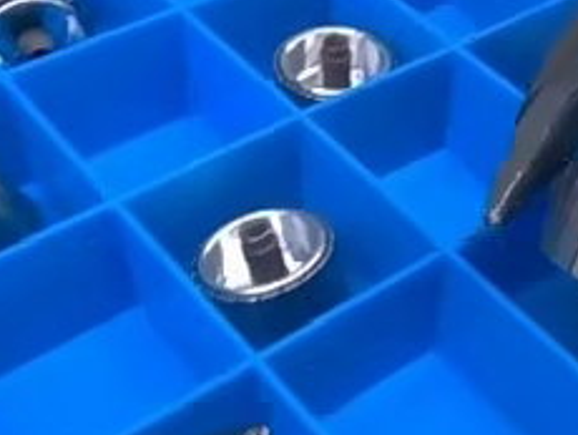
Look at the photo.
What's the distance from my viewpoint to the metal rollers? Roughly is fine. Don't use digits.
twenty-four centimetres
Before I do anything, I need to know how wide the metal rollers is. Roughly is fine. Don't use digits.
three centimetres
